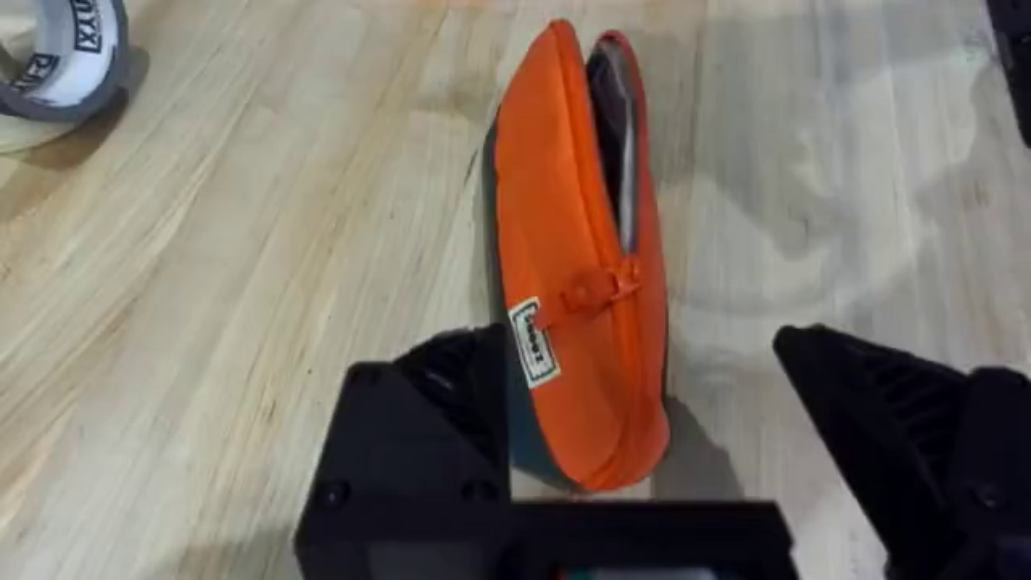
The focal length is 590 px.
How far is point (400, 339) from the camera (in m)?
0.296
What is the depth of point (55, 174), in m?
0.310
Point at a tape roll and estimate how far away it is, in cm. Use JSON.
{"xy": [66, 86], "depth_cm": 30.4}
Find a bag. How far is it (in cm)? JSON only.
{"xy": [574, 240], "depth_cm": 23.5}
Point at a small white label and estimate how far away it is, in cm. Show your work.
Location: (538, 360)
Edges: (521, 302), (545, 383)
Size in pixels = √((545 − 521)² + (383 − 302)²) = 84 px
True size ≈ 3.7 cm
Distance = focal length × true size ÷ size in pixels = 590 × 3.7 ÷ 84 = 26.0 cm
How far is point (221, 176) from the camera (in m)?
0.324
